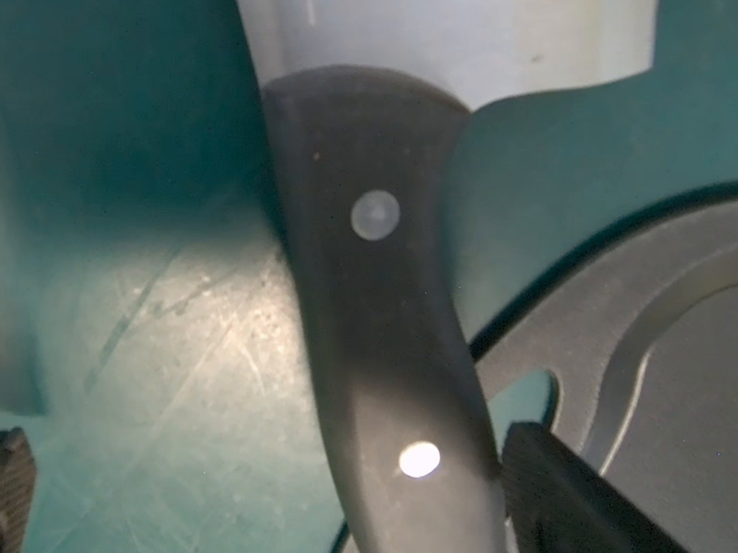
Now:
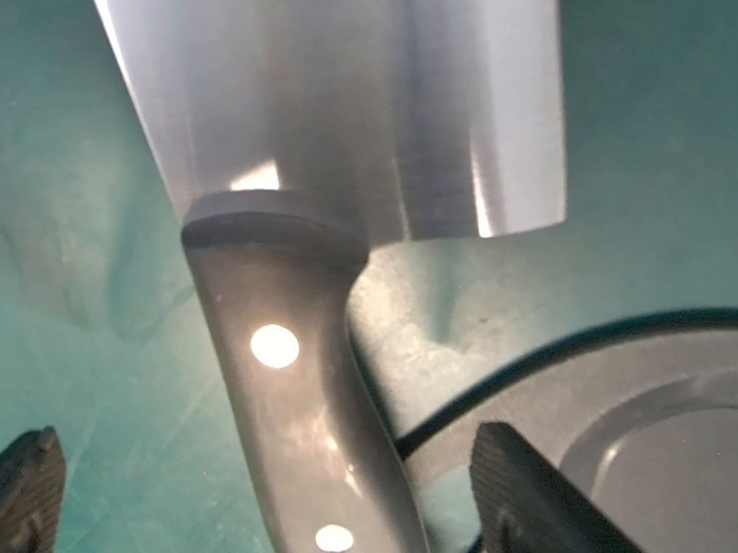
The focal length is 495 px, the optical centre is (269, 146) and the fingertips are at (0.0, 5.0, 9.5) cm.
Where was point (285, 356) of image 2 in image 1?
[384, 226]
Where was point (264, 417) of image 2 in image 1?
[353, 305]
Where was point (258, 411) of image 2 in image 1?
[348, 299]
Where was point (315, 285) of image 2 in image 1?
[423, 135]
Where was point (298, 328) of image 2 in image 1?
[401, 189]
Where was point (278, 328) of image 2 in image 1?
[380, 192]
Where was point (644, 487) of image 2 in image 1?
[678, 383]
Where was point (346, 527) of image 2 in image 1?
[433, 443]
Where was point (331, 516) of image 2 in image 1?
[418, 431]
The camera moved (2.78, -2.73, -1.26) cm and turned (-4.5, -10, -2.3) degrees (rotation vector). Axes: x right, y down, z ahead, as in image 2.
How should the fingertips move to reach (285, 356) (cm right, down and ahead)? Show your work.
In image 1: (384, 226)
Lens distortion: small
Without the rotation = (384, 226) rotated by (4.5, 10, 2.3) degrees = (475, 196)
Shift in x = 475 − 285 = 190 px
Pixels from centre = 475 − 269 = 206 px
Depth = (focal length × move right − pixels from centre × move ahead) / shift = (495 × 2.78 − 206 × (-1.26)) / 190 = (1376.1 − (-259.56)) / 190 = 1635.66 / 190 = 8.6 cm
Right of the camera ≈ 0.3 cm
Down from the camera ≈ 3.4 cm
Offset = (right, down, depth) − fingertips = (0.3, 3.4, 8.6) − (0.0, 5.0, 9.5) = (0.3, -1.6, -0.9) cm
Between the fingers? no
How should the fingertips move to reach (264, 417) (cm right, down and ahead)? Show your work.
In image 1: (353, 305)
Lens distortion: small
Without the rotation = (353, 305) rotated by (4.5, 10, 2.3) degrees = (437, 274)
Shift in x = 437 − 264 = 173 px
Pixels from centre = 437 − 269 = 168 px
Depth = (focal length × move right − pixels from centre × move ahead) / shift = (495 × 2.78 − 168 × (-1.26)) / 173 = (1376.1 − (-211.68)) / 173 = 1587.78 / 173 = 9.2 cm
Right of the camera ≈ -0.1 cm
Down from the camera ≈ 4.7 cm
Offset = (right, down, depth) − fingertips = (-0.1, 4.7, 9.2) − (0.0, 5.0, 9.5) = (-0.1, -0.3, -0.3) cm
Between the fingers? yes
